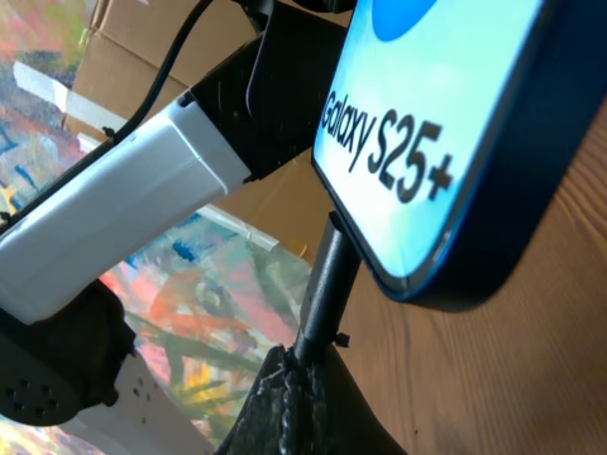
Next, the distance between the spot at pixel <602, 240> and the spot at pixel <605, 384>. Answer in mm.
Roughly 129 mm.
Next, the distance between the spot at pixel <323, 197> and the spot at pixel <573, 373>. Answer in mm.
Roughly 576 mm.
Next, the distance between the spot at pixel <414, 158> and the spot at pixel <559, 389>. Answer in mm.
Roughly 379 mm.
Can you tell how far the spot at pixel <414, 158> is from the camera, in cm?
Roughly 5.1 cm.
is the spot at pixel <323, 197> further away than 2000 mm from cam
No.
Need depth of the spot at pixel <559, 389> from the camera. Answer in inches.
Roughly 13.5 in.
